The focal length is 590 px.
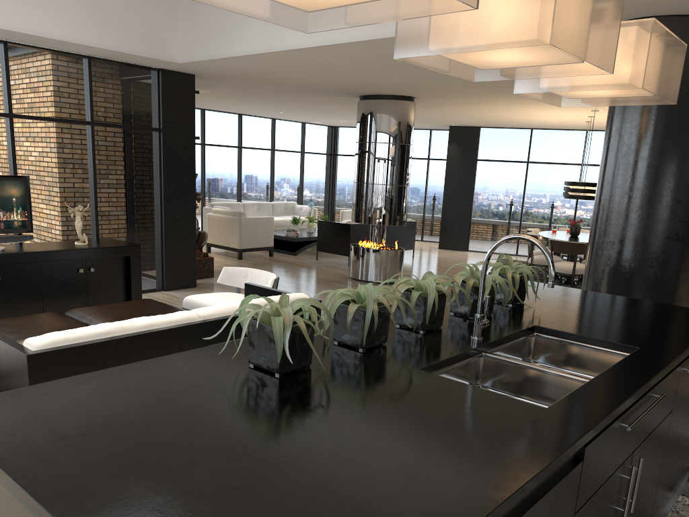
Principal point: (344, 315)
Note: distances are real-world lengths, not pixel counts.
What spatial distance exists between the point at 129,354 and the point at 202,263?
5.65 m

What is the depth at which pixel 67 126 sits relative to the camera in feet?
21.5

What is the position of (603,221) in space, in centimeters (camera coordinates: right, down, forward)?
(184, -67, 423)

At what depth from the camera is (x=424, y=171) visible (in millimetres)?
14784

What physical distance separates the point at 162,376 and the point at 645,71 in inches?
83.4

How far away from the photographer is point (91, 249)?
6.21 metres

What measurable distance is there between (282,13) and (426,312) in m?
1.17

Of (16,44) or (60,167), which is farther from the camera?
(60,167)

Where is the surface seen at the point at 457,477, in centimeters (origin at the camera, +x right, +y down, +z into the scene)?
(23, 34, 123)

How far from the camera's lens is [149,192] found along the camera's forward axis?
744 cm

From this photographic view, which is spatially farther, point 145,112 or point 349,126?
point 349,126

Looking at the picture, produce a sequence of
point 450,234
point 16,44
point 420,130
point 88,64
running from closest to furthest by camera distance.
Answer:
1. point 16,44
2. point 88,64
3. point 450,234
4. point 420,130

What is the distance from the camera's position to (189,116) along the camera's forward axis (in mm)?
7544

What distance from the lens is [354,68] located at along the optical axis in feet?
21.0

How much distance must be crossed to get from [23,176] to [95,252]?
0.97 meters

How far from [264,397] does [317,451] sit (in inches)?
13.2

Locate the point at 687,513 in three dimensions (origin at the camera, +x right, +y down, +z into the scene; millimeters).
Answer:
(1580, 911, 2737)

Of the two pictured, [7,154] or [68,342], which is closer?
[68,342]

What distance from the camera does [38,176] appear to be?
6.42 meters

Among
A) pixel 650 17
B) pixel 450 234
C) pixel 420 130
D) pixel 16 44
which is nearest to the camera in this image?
pixel 650 17

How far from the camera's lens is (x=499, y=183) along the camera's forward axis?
517 inches

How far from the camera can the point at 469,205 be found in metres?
13.3

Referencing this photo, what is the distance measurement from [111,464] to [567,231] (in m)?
11.0
